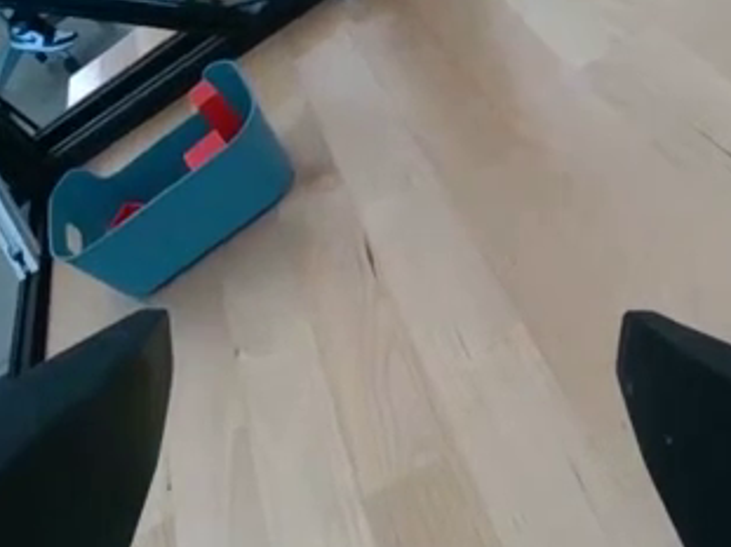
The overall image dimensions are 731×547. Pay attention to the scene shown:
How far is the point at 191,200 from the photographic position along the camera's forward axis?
0.434 metres

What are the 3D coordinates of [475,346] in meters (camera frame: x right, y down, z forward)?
(0.047, 0.031, 0.338)

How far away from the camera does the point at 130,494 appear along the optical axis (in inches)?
3.55

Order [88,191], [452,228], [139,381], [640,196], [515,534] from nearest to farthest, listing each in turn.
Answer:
[139,381] → [515,534] → [640,196] → [452,228] → [88,191]

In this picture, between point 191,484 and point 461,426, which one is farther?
point 191,484

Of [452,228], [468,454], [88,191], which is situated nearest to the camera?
[468,454]

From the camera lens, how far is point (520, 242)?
1.176 ft

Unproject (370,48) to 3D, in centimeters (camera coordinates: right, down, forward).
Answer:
(0.3, -15.6, 51.8)

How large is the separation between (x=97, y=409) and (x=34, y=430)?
0.39 inches

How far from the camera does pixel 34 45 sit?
285.2cm

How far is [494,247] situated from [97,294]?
28.1 centimetres

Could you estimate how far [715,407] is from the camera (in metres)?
0.088

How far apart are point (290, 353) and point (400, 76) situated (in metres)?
0.200

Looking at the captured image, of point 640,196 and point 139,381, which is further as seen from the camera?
point 640,196

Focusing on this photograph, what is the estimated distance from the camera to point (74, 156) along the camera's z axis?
2.046 ft

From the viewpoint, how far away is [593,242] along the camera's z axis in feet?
1.113

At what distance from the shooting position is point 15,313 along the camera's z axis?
1.789ft

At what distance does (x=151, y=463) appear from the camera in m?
0.098

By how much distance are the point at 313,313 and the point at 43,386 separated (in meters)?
0.319

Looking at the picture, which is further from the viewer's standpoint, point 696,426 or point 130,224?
point 130,224

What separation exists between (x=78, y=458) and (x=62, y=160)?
0.605 m

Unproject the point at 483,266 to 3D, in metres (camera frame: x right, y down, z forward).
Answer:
(0.055, -0.004, 0.362)

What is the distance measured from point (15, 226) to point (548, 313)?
1.403ft
